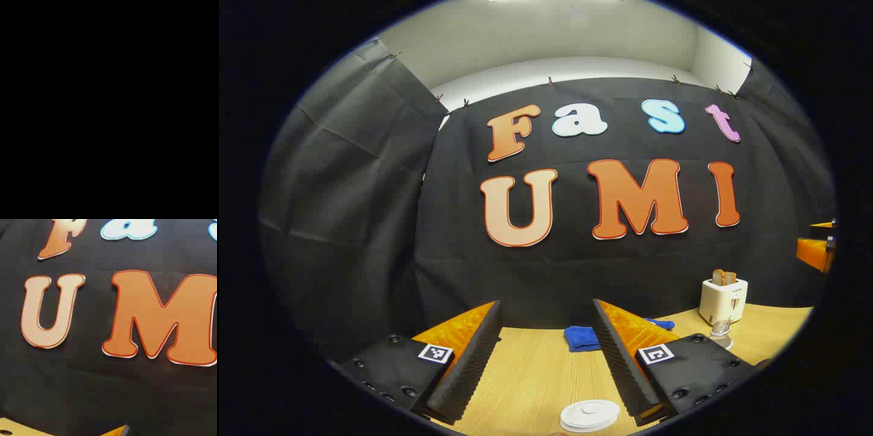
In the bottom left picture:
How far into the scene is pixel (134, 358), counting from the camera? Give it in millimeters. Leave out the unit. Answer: 632
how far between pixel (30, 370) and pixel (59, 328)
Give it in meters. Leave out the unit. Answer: 0.211
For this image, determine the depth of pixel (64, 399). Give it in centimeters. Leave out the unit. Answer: 71.2
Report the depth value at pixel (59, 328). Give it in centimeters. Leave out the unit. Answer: 75.6
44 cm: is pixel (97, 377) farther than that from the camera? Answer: yes
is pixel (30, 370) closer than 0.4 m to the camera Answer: no
